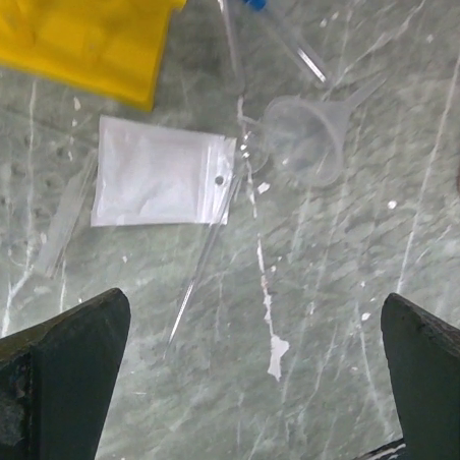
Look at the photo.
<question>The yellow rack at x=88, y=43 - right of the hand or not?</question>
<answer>Nope</answer>
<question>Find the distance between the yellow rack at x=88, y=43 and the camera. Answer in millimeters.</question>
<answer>It's roughly 241 mm from the lens.</answer>
